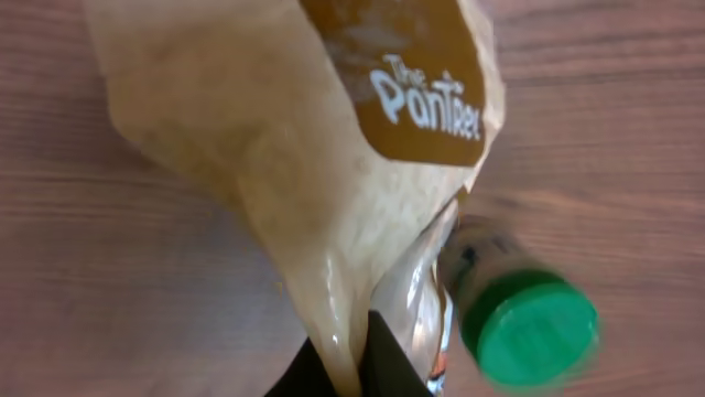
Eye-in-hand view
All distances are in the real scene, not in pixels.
how far the point at (144, 64) from the point at (104, 363) -> 22.3 centimetres.
how far the point at (603, 242) from the point at (97, 120) -> 34.9 centimetres.
how far the point at (602, 278) from the point at (62, 332) -> 39.7 centimetres.
What's the camera's distance to the point at (144, 64)? -> 13.4 centimetres.
How far does the point at (62, 332) lie from the point of view of this shot? -> 23.6 centimetres.
What distance is the point at (603, 242) from the camera at? -> 27.2 centimetres.
State how much farther from the camera the point at (600, 78) is than the point at (97, 120). -> 3.2 centimetres.
Give the depth of the point at (104, 363) relative to the camera. -> 24.8 centimetres.
